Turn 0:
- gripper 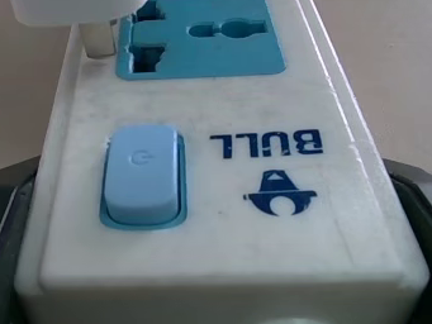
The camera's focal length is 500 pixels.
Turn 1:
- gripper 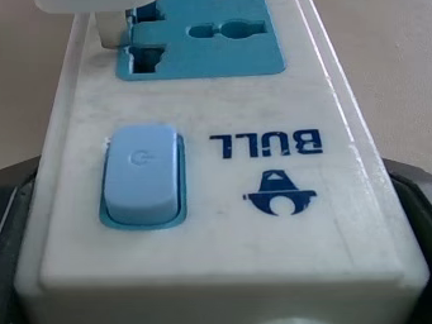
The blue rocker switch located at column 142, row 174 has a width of 1.1 cm.
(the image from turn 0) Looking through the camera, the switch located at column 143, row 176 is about 7.5 cm away.
